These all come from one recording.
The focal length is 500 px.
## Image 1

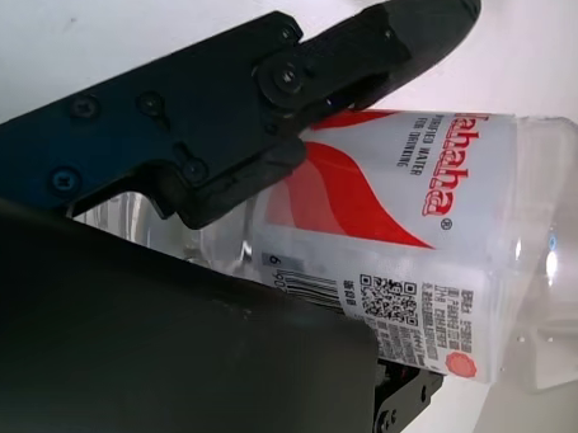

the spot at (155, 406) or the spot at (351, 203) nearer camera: spot at (155, 406)
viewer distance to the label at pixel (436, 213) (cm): 8.1
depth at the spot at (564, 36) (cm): 60.7
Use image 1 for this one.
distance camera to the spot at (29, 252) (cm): 5.2
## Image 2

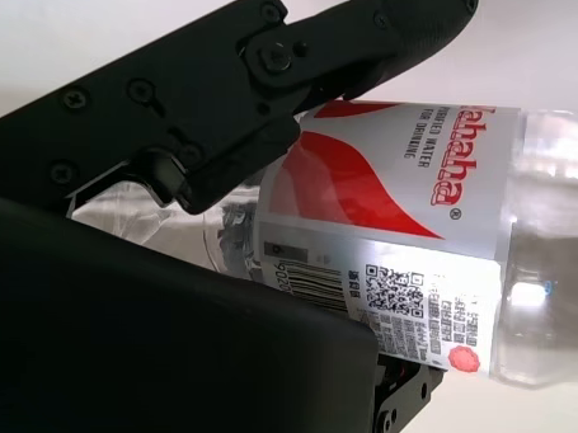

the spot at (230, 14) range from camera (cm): 8.1
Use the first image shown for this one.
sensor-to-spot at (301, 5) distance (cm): 19.9
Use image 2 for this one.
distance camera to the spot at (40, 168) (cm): 7.0
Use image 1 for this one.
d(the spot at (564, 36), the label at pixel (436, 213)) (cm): 66.7
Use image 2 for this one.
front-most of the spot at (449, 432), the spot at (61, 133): spot at (61, 133)
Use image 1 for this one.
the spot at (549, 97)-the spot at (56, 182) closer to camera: spot at (56, 182)
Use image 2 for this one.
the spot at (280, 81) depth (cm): 8.1
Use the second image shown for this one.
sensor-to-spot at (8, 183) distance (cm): 6.9
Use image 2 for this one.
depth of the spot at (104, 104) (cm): 7.3
